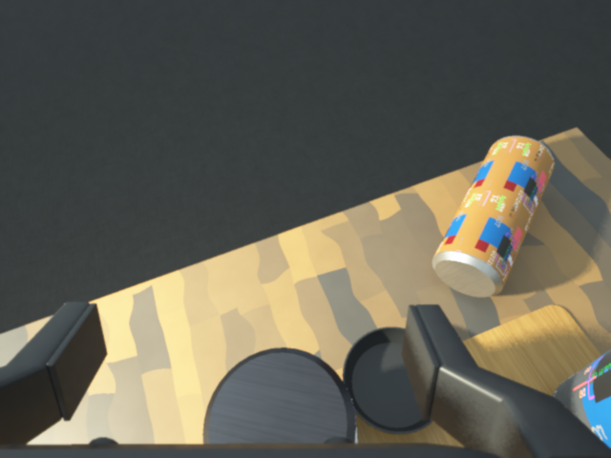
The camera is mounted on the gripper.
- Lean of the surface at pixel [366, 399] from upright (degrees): 90
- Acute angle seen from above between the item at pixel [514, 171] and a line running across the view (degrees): 58
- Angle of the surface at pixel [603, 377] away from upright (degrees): 0
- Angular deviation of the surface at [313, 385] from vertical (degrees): 90
